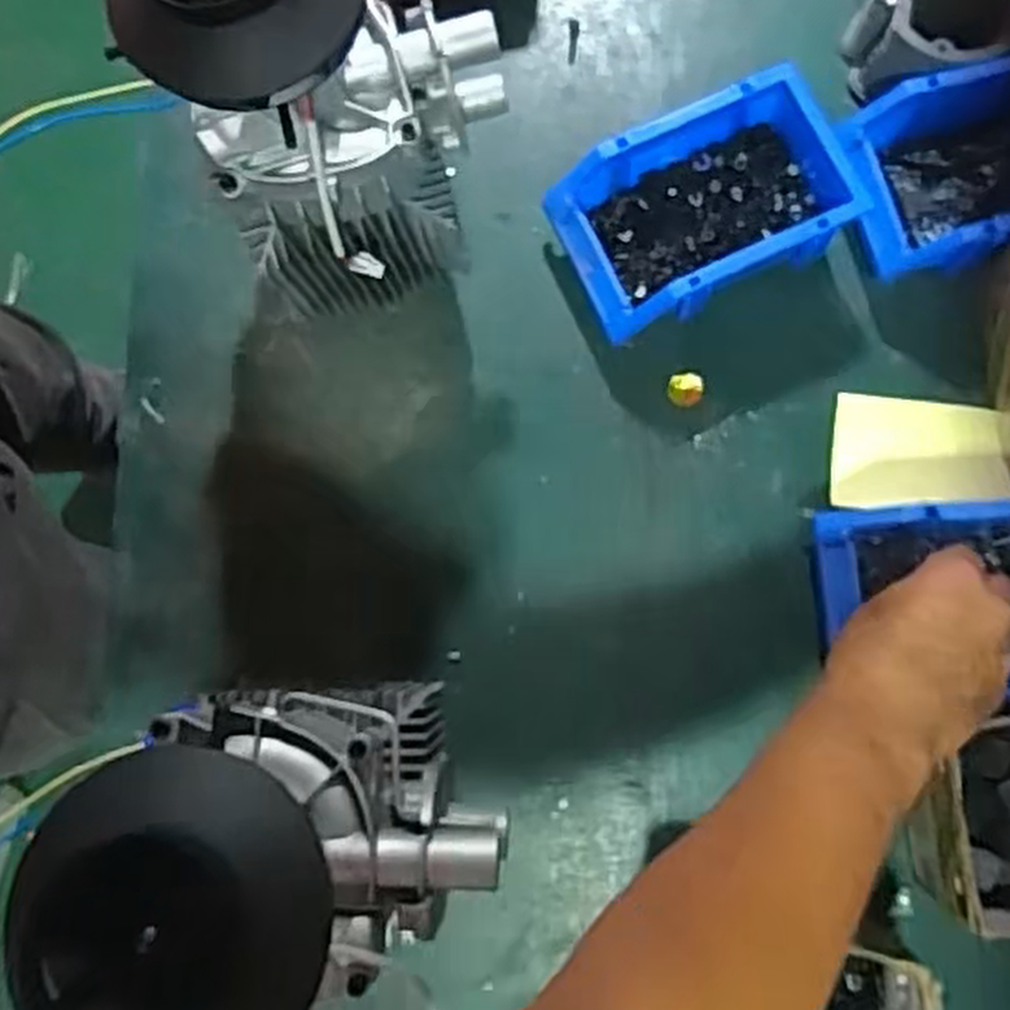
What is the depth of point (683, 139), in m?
0.617
